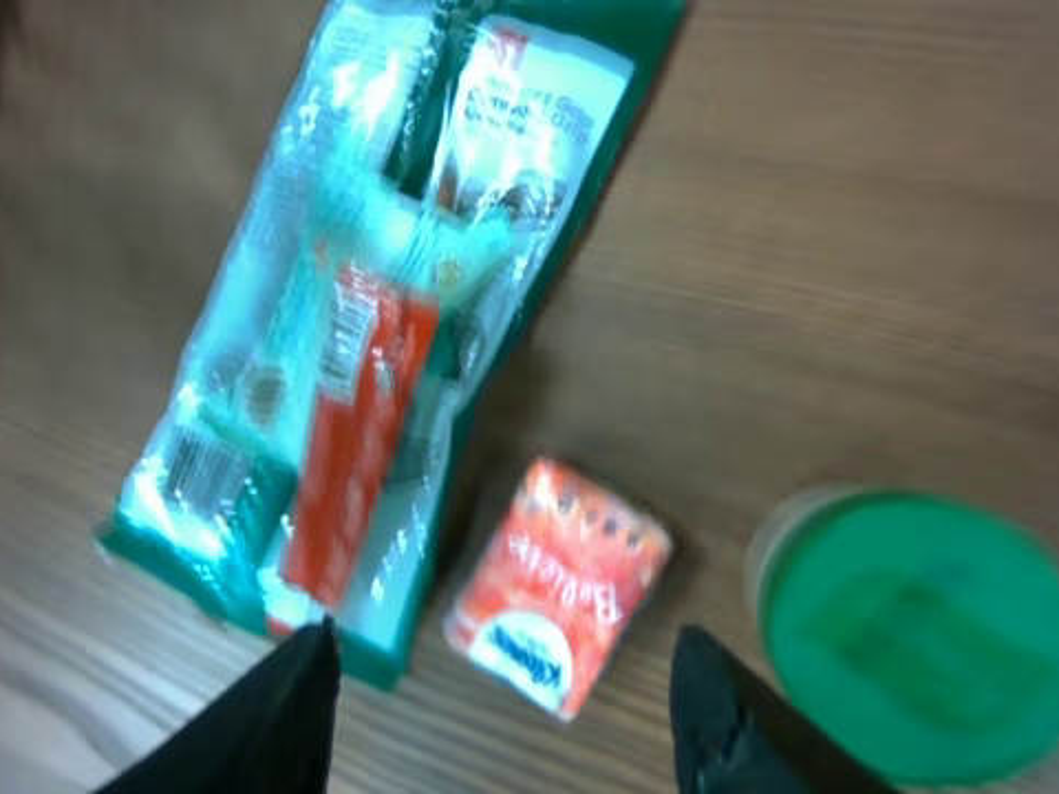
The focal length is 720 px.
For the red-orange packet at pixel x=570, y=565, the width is 2.1 inches.
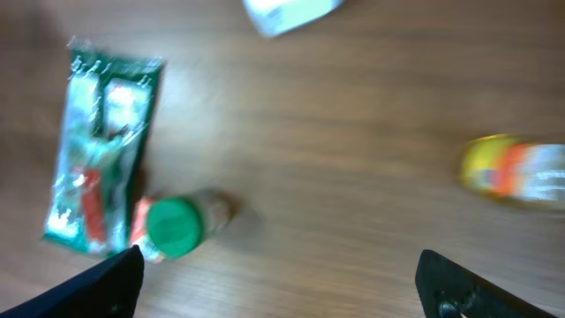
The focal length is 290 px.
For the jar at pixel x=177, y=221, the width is 2.4 inches.
